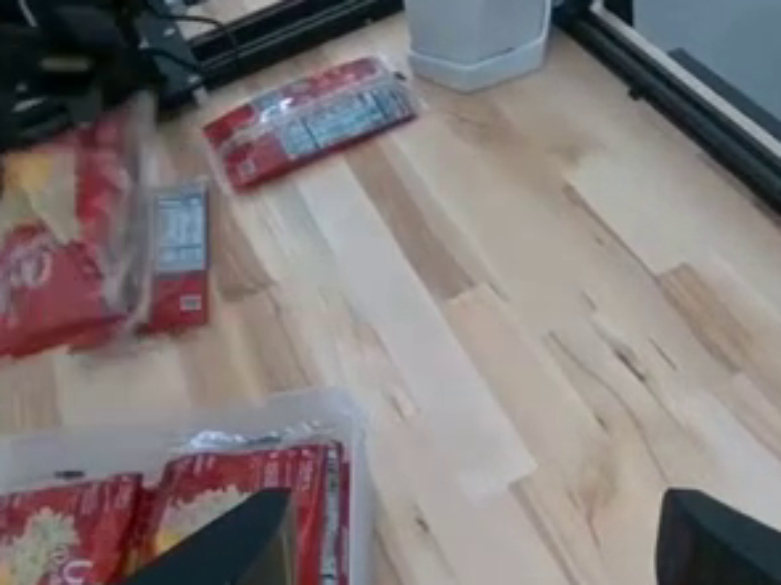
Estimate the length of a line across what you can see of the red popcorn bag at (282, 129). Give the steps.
Physical size ≈ 17.3 cm
Edge pixels: (218, 157), (400, 79)
Apparent size = √((400 − 218)² + (157 − 79)²) = 198 px
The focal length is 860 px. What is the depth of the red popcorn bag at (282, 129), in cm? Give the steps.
Depth = focal length × physical size / apparent size = 860 × 17.3 / 198 = 75.1 cm
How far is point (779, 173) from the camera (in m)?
0.569
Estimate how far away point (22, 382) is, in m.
0.614
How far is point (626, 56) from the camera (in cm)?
69.7
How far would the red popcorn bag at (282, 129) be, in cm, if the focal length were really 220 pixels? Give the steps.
Depth = focal length × physical size / apparent size = 220 × 17.3 / 198 = 19.2 cm
